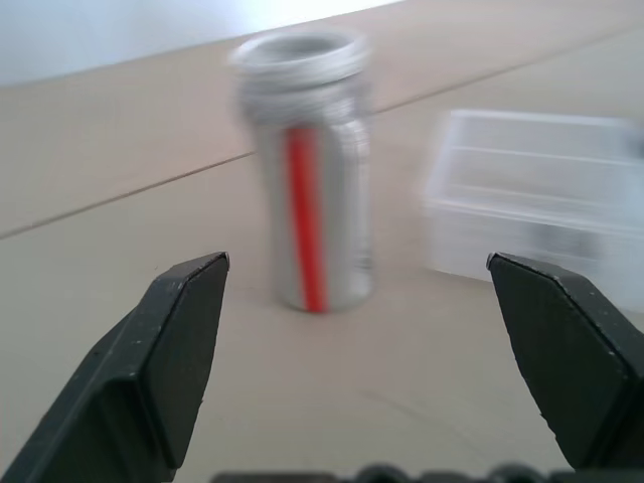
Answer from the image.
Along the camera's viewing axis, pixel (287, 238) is 16.5 cm out.
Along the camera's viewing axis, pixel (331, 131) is 13.5 cm out.
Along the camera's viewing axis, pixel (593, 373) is 6.5 cm out.
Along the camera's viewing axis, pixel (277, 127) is 13.5 cm out.
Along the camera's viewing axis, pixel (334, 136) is 13.7 cm out.
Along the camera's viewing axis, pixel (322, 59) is 12.4 cm out.
